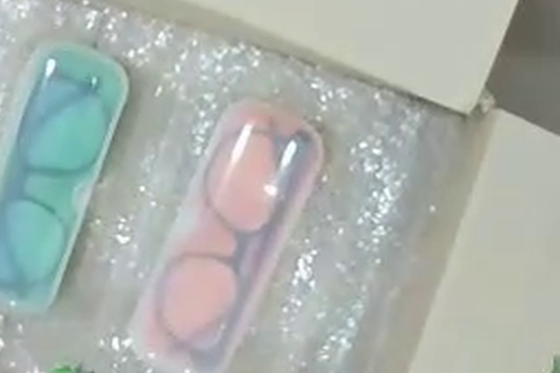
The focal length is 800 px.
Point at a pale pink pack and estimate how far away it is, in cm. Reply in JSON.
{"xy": [229, 231], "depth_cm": 45.8}
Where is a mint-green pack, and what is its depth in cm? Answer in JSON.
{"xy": [47, 174], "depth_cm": 46.1}
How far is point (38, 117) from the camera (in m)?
0.460
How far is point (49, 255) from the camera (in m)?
0.463
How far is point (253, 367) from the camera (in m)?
0.461
